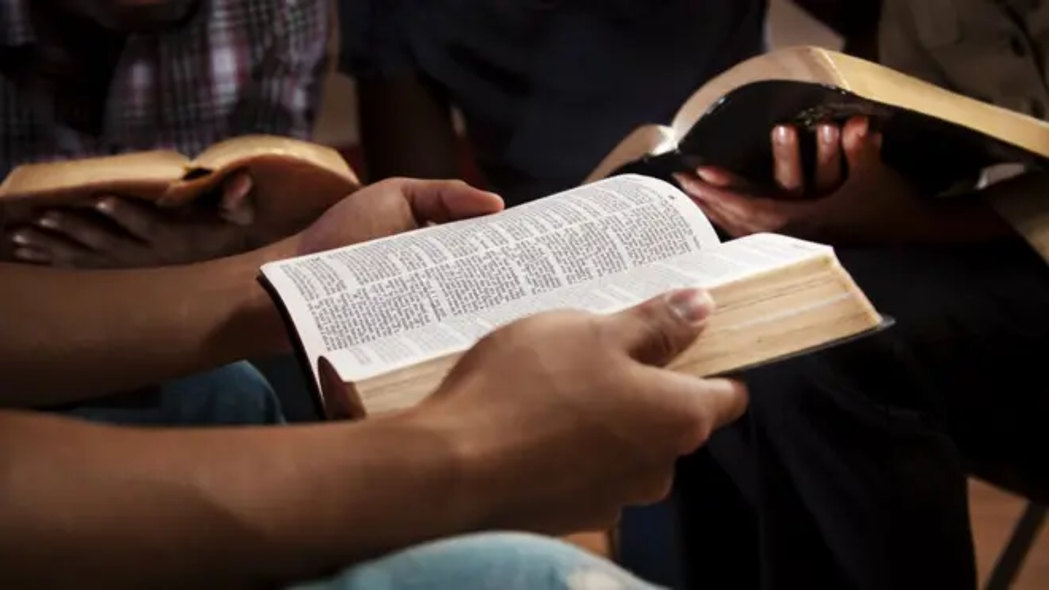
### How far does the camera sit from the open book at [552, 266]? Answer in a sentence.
The open book at [552, 266] is at a depth of 75.9cm.

